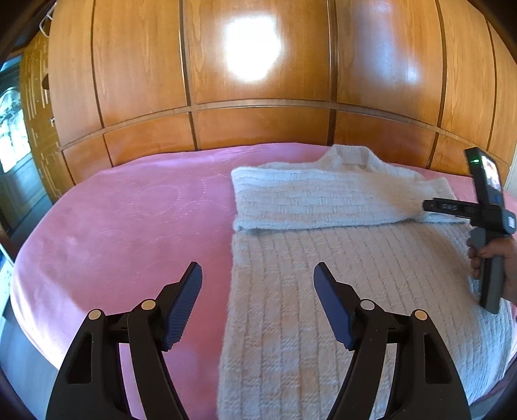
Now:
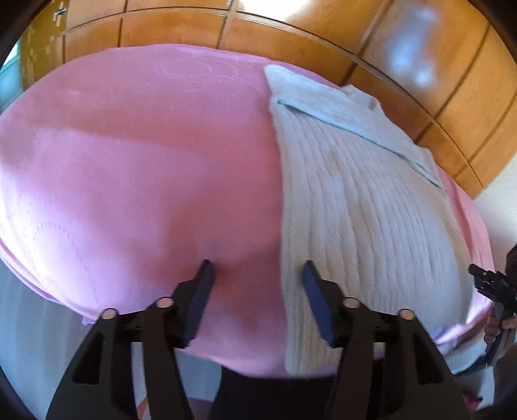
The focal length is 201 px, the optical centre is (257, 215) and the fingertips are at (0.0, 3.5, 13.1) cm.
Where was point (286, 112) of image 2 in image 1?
[246, 243]
